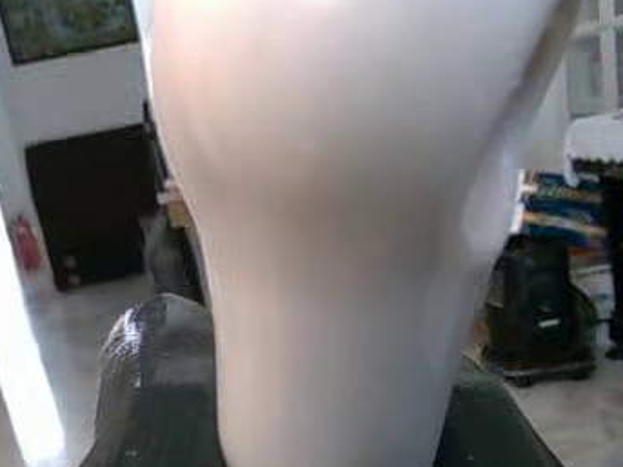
Where along the depth axis is the surface at column 404, row 169, counting from the camera? about 3 in
What distance separates the surface at column 447, row 99 from the camera? about 3 in
depth of the surface at column 569, row 0 about 3 in
How far is it from the surface at column 404, row 169 over to the surface at column 391, row 440? about 1 in
